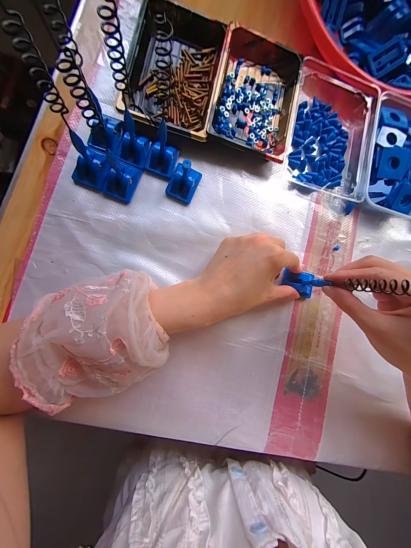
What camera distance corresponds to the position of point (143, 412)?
22.9 centimetres

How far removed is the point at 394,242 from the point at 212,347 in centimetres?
31.9

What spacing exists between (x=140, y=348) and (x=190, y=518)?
0.644 feet

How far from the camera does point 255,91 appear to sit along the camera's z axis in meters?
0.280

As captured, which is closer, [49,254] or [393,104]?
[49,254]

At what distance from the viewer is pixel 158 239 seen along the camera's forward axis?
249 mm

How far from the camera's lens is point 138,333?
0.162m

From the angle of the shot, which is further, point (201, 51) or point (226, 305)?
point (201, 51)

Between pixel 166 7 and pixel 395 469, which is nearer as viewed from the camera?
pixel 166 7

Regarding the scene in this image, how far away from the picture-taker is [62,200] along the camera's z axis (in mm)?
232

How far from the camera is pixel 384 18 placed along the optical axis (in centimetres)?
29.1

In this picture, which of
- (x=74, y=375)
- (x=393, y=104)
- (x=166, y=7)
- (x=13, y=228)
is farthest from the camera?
(x=393, y=104)

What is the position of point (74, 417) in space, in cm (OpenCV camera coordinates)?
(-13.1, 14.2, 19.8)

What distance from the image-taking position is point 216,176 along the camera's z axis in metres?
0.268

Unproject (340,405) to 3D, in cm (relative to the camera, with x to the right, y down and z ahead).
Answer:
(18.8, 18.2, 27.6)

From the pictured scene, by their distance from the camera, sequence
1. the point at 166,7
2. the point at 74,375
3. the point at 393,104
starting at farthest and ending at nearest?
the point at 393,104, the point at 166,7, the point at 74,375

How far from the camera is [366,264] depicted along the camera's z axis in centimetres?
20.8

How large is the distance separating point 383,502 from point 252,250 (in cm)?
74.0

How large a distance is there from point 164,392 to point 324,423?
0.219 metres

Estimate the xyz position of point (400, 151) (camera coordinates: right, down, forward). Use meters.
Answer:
(0.269, -0.170, 0.275)

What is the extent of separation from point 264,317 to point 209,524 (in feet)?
0.727

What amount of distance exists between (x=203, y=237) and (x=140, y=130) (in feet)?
0.506

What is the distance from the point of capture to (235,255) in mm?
213
